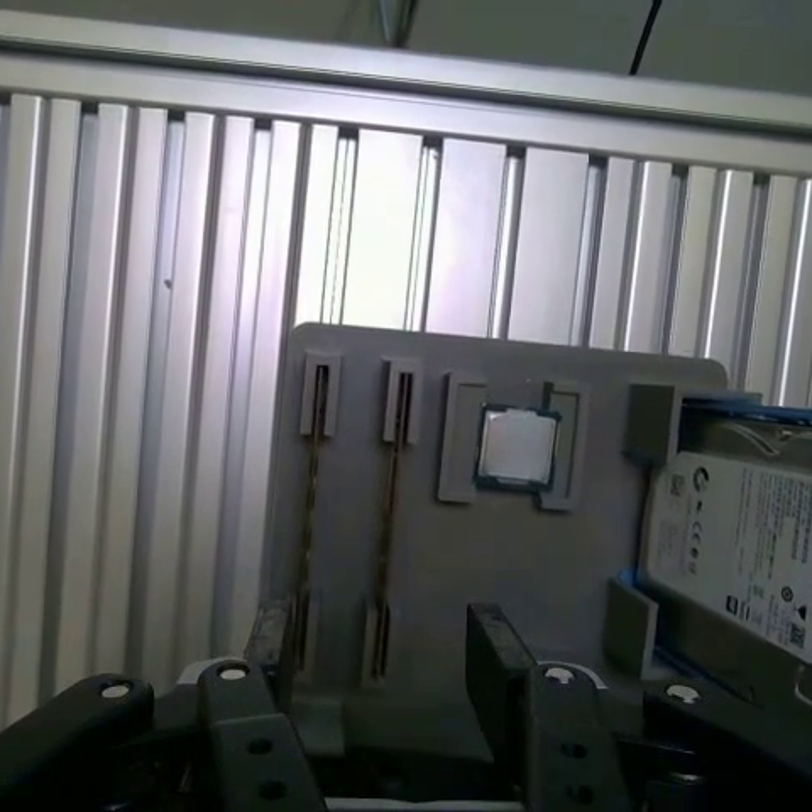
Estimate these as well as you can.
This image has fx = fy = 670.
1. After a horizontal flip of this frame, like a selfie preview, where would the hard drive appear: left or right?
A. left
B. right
A
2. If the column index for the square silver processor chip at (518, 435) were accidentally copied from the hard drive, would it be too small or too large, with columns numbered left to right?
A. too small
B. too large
B
